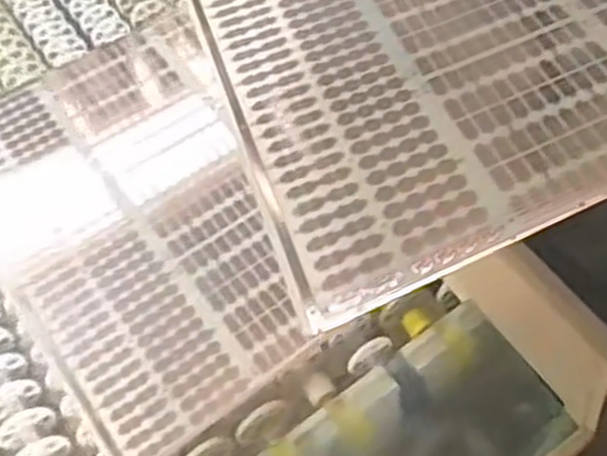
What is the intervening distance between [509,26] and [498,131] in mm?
93

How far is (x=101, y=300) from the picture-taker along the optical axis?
681mm

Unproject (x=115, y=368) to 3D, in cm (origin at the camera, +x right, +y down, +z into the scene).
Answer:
(-12.9, 10.2, 64.5)

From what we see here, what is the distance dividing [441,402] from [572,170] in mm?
232

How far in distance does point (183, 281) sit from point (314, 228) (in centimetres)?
27.9

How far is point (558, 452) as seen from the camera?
1.612ft

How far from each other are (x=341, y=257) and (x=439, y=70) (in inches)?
5.58

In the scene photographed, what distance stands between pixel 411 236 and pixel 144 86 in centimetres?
45.7

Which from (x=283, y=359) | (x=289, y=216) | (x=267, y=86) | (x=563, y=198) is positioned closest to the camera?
(x=563, y=198)

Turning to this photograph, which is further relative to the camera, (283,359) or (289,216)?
(283,359)

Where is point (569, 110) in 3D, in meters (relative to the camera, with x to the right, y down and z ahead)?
(0.144, -0.064, 0.413)

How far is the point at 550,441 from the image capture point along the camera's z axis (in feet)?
1.65

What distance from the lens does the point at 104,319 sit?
67.2cm

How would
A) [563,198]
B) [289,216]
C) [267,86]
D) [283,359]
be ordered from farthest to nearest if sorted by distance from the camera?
[283,359]
[267,86]
[289,216]
[563,198]

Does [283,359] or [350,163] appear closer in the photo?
[350,163]

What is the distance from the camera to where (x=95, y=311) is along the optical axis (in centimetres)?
67.7

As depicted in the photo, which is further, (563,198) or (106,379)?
(106,379)

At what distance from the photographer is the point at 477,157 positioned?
1.354 feet

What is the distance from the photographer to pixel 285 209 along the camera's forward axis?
0.43m

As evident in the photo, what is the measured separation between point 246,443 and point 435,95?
11.95 inches

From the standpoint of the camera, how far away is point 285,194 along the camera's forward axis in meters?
0.44

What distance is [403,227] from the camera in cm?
39.8

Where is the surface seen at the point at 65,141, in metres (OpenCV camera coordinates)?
(-0.199, -0.078, 0.774)
